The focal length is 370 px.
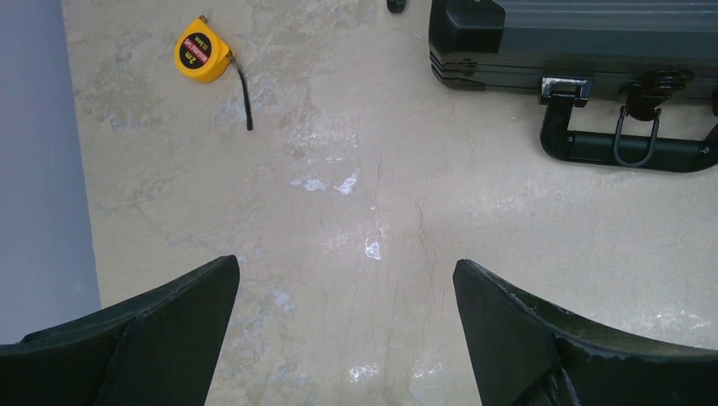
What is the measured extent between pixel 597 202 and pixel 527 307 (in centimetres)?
27.7

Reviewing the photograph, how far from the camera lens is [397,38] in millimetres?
360

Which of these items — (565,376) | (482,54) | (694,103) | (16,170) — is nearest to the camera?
(565,376)

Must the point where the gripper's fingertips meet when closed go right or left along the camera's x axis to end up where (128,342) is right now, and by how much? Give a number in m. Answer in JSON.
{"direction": "left", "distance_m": 0.043}

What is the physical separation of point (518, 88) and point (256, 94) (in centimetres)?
26.3

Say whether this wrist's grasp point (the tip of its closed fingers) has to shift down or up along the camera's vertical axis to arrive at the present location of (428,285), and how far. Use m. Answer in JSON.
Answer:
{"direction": "down", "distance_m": 0.052}

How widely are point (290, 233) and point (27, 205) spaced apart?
29.4cm

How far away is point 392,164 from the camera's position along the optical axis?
1.170ft

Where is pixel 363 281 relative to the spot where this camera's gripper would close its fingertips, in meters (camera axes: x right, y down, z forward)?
(0.007, 0.051, 0.211)

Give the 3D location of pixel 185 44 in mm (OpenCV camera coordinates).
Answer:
(-193, -173, 391)

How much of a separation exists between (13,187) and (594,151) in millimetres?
572

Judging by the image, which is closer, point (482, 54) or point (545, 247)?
point (482, 54)

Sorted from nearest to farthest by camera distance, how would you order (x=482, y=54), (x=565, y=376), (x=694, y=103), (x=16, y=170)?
1. (x=565, y=376)
2. (x=482, y=54)
3. (x=694, y=103)
4. (x=16, y=170)

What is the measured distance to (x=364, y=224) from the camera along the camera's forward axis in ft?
1.18

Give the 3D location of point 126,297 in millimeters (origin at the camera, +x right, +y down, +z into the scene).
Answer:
(-276, 108, 422)

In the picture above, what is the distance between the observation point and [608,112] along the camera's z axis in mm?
314

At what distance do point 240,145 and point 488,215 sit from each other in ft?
0.87

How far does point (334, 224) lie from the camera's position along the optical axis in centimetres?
36.8

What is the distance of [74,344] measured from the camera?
0.06 metres

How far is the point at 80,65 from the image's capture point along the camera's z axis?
0.45m

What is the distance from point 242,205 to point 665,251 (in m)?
0.39

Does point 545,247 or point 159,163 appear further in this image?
point 159,163

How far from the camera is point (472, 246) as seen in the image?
337 mm

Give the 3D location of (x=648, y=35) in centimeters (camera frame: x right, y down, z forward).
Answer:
(17.8, -10.5, 22.6)

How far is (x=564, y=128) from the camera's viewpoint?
29.7 centimetres

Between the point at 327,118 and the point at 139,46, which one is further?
the point at 139,46

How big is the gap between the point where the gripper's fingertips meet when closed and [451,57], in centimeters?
19.4
